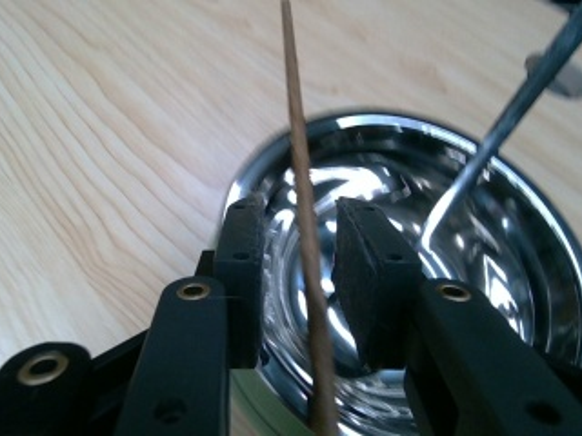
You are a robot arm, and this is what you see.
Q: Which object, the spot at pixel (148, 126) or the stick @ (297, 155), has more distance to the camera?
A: The spot at pixel (148, 126) sits farther back.
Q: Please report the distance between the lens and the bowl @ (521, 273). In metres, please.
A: Roughly 0.164 m.
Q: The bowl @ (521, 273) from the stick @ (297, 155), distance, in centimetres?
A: I get 10.2 cm.
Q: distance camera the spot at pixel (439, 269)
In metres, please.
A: About 0.178 m.
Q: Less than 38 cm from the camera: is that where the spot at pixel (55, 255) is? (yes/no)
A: yes
